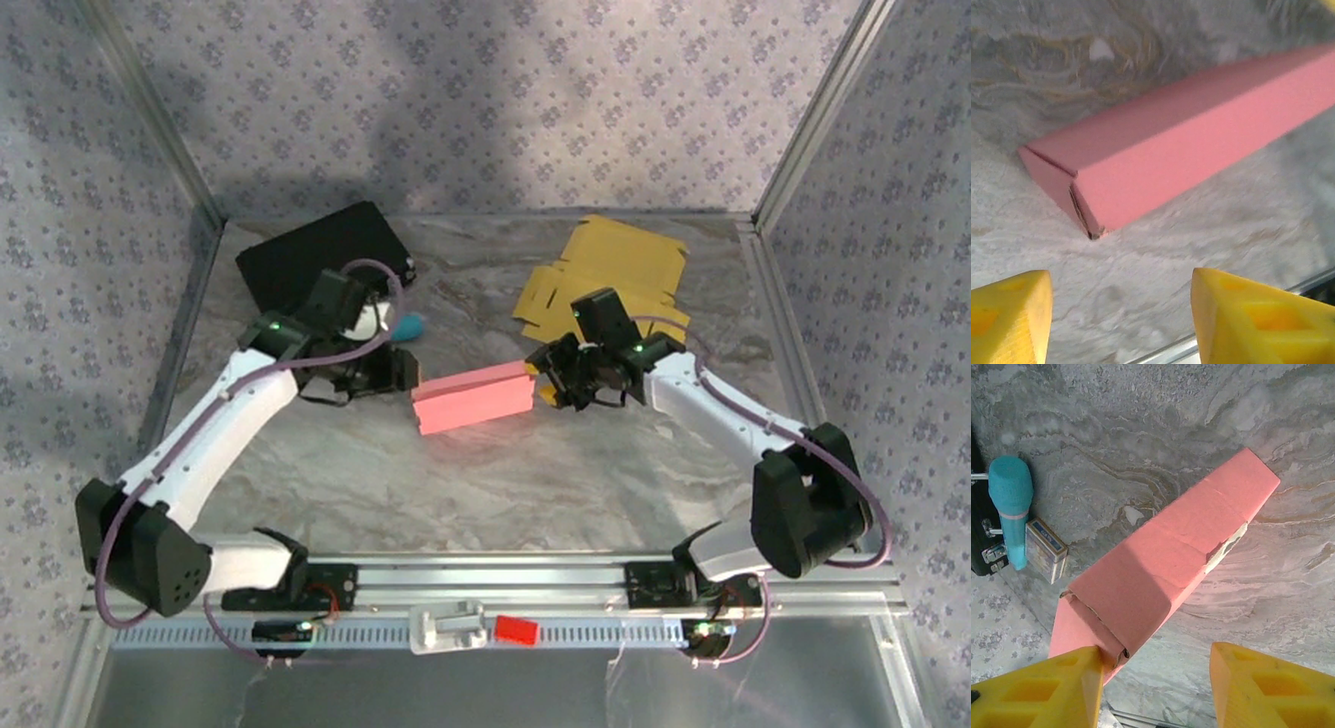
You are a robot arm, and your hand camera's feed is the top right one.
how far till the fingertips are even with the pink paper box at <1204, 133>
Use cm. Approximately 7.5 centimetres.
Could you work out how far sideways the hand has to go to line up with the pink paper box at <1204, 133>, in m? My estimate is 0.039 metres right.
